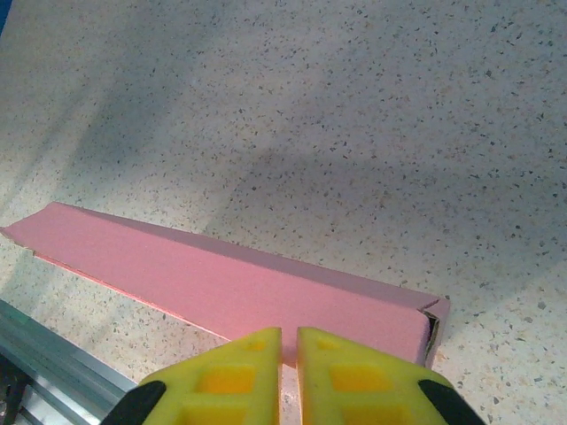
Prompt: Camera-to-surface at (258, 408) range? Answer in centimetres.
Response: 6 centimeters

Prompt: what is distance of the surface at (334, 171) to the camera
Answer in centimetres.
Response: 25 centimeters

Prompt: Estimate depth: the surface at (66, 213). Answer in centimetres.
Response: 19 centimeters

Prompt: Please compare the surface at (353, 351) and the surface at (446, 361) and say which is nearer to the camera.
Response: The surface at (353, 351)

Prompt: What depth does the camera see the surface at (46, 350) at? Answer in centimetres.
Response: 37 centimeters

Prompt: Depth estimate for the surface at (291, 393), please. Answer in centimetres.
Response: 24 centimeters

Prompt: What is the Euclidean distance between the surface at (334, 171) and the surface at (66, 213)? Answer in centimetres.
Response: 17 centimeters

